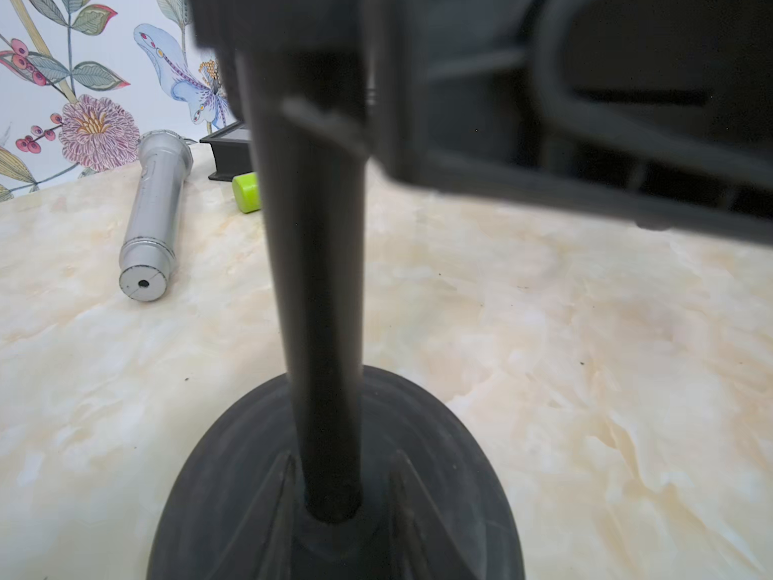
**Question:** Lateral offset direction of the small green cylinder relative to the TCP: left or right?
**Answer:** Left.

**Question:** How far apart are the jaw tips and the silver microphone? Round it.
**Answer:** About 9 inches.

**Question:** Does pointing the jaws straight at the small green cylinder require an upward or a downward shift in the gripper camera image?
**Answer:** Up.

**Question:** Depth to the small green cylinder, please. Round it.
**Answer:** About 11 inches.

